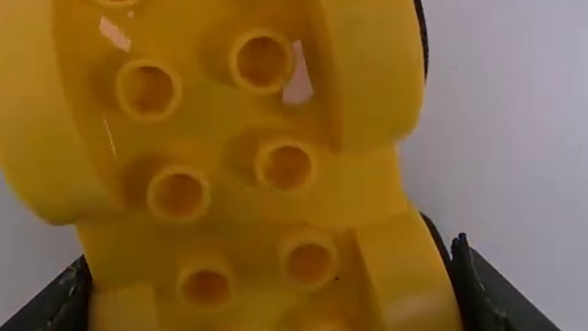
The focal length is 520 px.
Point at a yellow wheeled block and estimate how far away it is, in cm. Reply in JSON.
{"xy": [199, 64], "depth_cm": 6.7}
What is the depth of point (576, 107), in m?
0.104
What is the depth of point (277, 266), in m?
0.075
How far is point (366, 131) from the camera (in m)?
0.065
